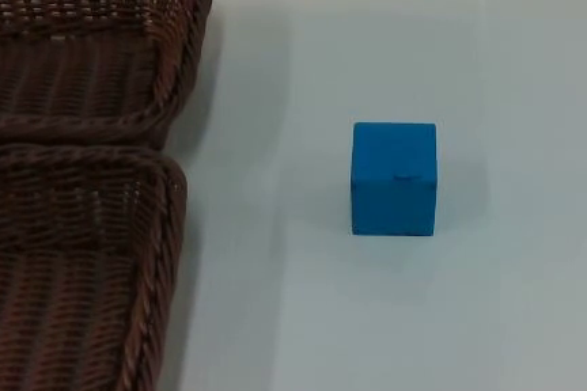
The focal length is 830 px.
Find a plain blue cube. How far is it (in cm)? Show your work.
Position in the image: (392, 154)
Edges: (392, 233), (395, 123)
Span in pixels = √((395 − 392)² + (233 − 123)²) = 110 px
True span ≈ 6.5 cm
Depth = focal length × true span ÷ span in pixels = 830 × 6.5 ÷ 110 = 49.0 cm
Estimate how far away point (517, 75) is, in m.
0.595
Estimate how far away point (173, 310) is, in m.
0.466
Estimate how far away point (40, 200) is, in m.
0.464
